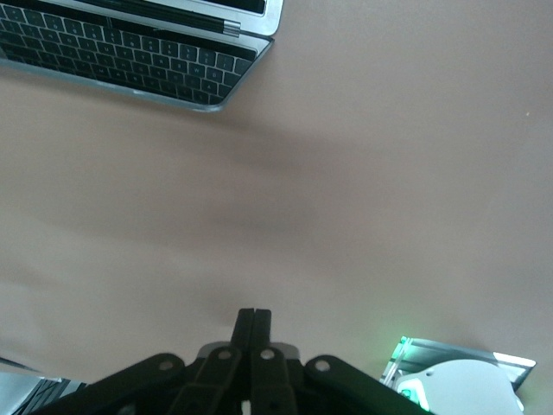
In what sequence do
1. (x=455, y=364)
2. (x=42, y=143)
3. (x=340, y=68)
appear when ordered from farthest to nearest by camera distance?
(x=455, y=364) → (x=42, y=143) → (x=340, y=68)

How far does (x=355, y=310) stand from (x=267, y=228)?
169 mm

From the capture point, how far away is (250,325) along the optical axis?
14.0 cm

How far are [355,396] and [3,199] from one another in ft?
1.573

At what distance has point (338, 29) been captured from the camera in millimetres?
299

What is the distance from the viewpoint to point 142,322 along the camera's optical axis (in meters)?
0.484

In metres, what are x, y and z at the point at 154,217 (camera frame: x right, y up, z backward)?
(-0.150, -0.010, -0.402)

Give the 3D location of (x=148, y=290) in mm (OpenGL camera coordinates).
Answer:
(-178, -111, -455)

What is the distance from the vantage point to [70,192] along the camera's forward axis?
39.4 cm

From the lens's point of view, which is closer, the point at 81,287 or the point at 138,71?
the point at 138,71

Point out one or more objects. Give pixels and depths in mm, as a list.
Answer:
- laptop (137,52): 314 mm

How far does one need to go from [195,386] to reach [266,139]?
284 millimetres

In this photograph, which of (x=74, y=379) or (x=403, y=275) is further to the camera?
(x=74, y=379)

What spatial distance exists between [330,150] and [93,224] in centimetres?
30.1

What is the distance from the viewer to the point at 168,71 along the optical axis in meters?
0.321

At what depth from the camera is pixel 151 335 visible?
49.4 centimetres

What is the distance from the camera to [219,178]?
0.373m

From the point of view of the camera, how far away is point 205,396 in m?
0.089
